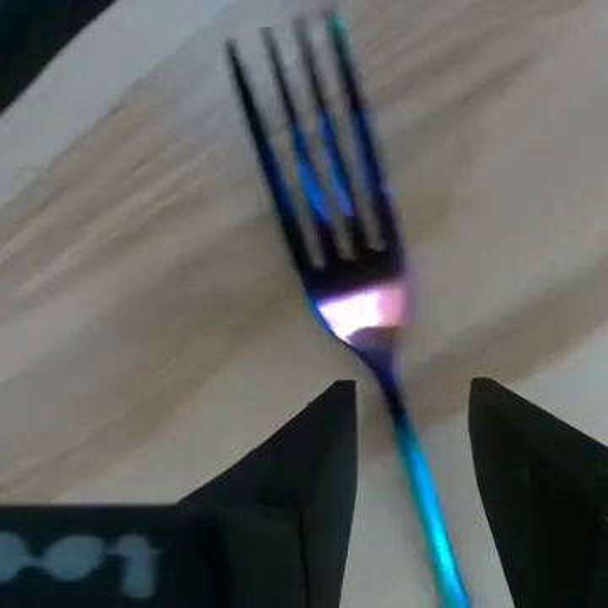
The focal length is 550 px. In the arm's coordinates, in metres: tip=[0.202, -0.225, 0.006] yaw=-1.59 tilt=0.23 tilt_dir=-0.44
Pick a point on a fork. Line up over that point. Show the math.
Fork: pixel (355, 281)
Going straight down, the gripper lands at: (404, 378)
Error right in the picture ≈ -0.011 m
Error up in the picture ≈ 0.024 m
Picture right, in the arm's axes = (cos(yaw), sin(yaw)) = (cos(-1.59), sin(-1.59)) = (-0.019, -1.000)
Picture up, in the arm's axes = (-sin(yaw), cos(yaw)) = (1.000, -0.019)
Move = error right × picture right + error up × picture up = -0.011 × (-0.019, -1.000) + 0.024 × (1.000, -0.019) = (0.024, 0.011) m
Goal = tip + move = (0.202, -0.225) + (0.024, 0.011) = (0.226, -0.214) m
Distance to move = √(0.024² + 0.011²) = 0.026 m
Lined up before moving (within 0.02 m)? 0.026 ≥ 0.02, so no
